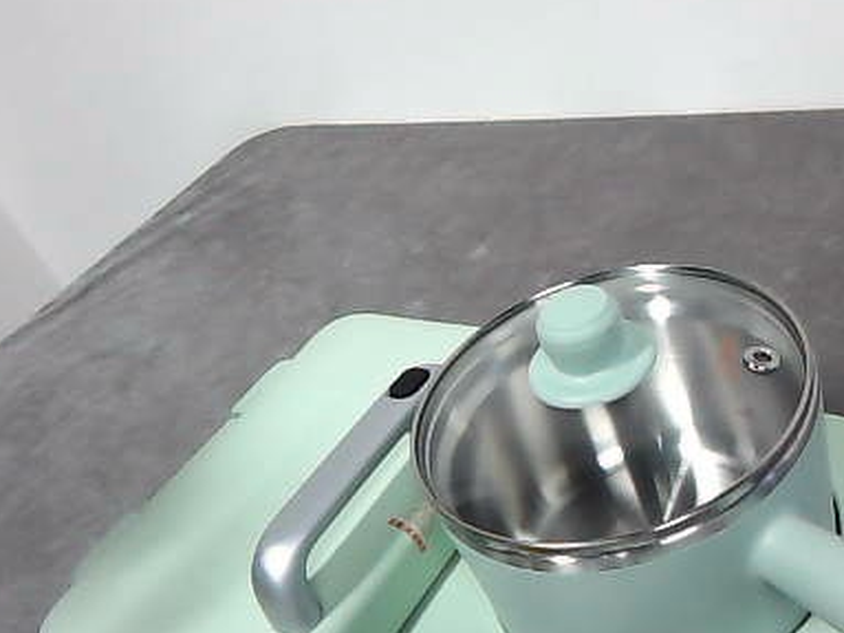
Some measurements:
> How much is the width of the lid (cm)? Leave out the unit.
10.1
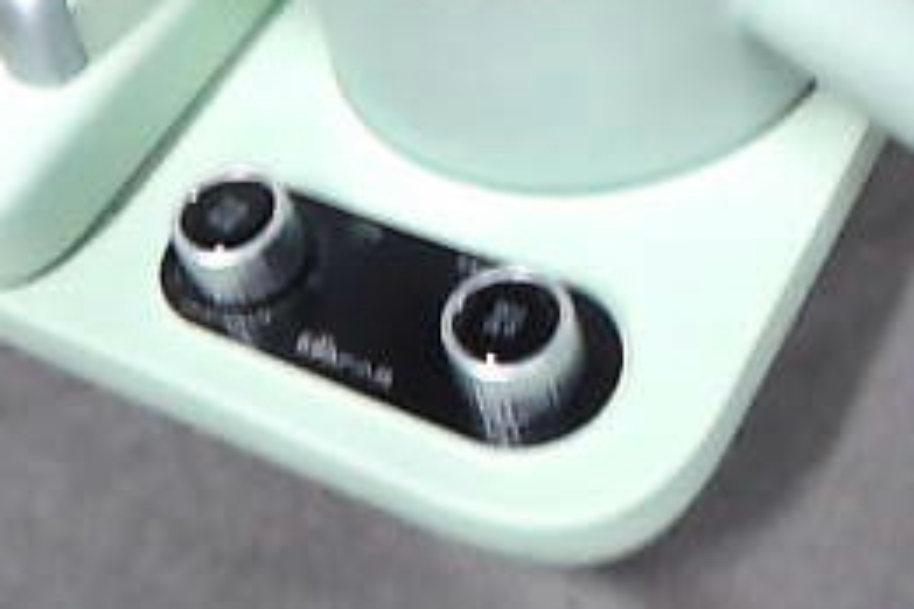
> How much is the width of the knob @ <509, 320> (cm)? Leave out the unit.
3.2
